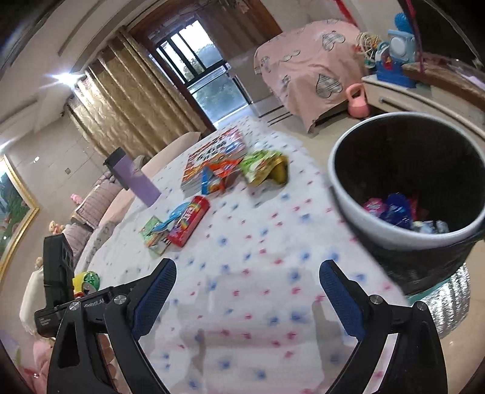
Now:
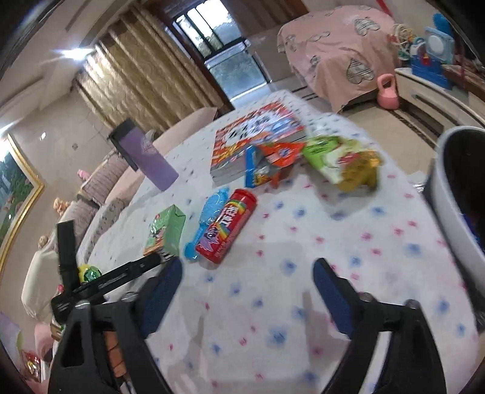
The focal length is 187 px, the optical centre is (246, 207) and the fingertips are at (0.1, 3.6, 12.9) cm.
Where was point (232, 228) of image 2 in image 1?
[190, 221]
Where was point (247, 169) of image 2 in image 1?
[203, 182]
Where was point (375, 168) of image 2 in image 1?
[284, 167]
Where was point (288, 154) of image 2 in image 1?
[230, 168]
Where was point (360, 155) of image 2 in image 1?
[268, 159]
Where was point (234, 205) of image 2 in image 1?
[193, 206]
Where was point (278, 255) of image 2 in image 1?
[217, 235]
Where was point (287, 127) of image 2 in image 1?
[235, 147]
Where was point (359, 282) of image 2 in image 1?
[265, 245]
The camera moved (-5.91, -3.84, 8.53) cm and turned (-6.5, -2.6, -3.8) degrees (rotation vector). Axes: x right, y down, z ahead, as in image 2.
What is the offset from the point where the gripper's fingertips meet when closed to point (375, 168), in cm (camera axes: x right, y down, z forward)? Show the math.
Match in image 1: (284, 167)
Lens distortion: too large to triangulate
Depth ≈ 13.3 cm
Right of the camera ≈ 11.3 cm
Down from the camera ≈ -3.5 cm
Offset = (right, down, depth) − fingertips = (11.3, -3.5, 13.3) − (0.1, 3.6, 12.9) = (11.2, -7.1, 0.4) cm
Between the fingers? no
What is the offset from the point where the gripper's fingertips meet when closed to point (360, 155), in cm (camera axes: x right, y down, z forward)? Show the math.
Match in image 1: (268, 159)
Lens distortion: too large to triangulate
Depth ≈ 14.2 cm
Right of the camera ≈ 10.3 cm
Down from the camera ≈ -4.8 cm
Offset = (right, down, depth) − fingertips = (10.3, -4.8, 14.2) − (0.1, 3.6, 12.9) = (10.2, -8.4, 1.3) cm
Between the fingers? no
